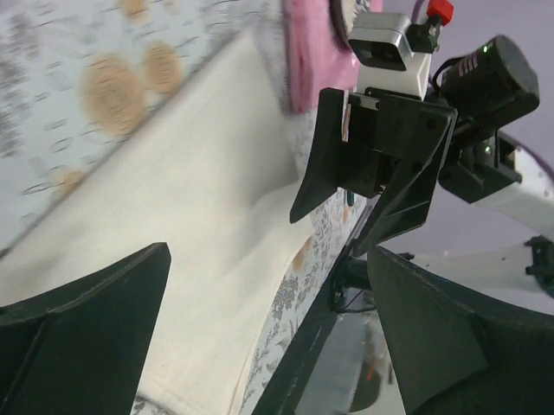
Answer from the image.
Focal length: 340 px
Any idea how far the point at (x=61, y=288) is from the point at (x=63, y=347)? Report lengths in cm.
About 2.3 centimeters.
Tell me the distance between the camera and the point at (x=61, y=288). Report lengths in cm.
About 9.3 centimeters.
I want to know how far the point at (x=47, y=228) is from the camera. Report lengths in cm.
About 15.1 centimeters.
closer to camera: the point at (x=308, y=341) or the point at (x=76, y=238)?
The point at (x=76, y=238).
How much farther into the scene does the point at (x=280, y=103) lie than the point at (x=146, y=51)? Report lengths in cm.
About 16.9 centimeters.
What's the camera's distance to the point at (x=63, y=347)? Report lengths in cm.
About 7.5 centimeters.
